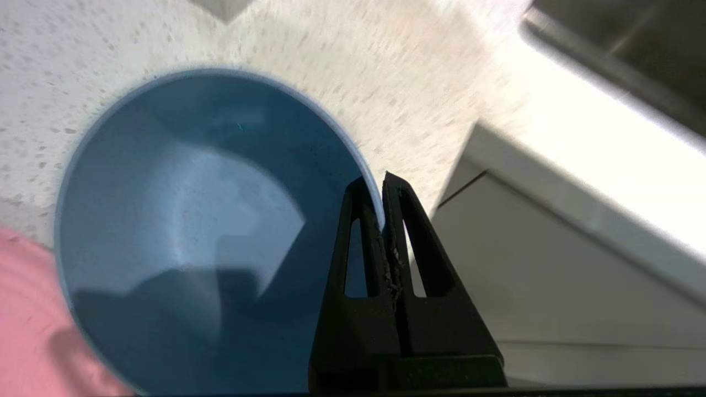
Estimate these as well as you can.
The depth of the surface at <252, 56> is 24 cm.
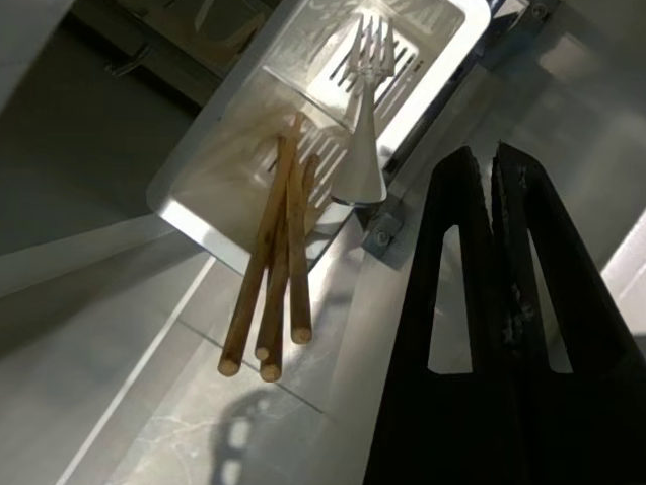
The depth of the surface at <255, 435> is 94 cm.
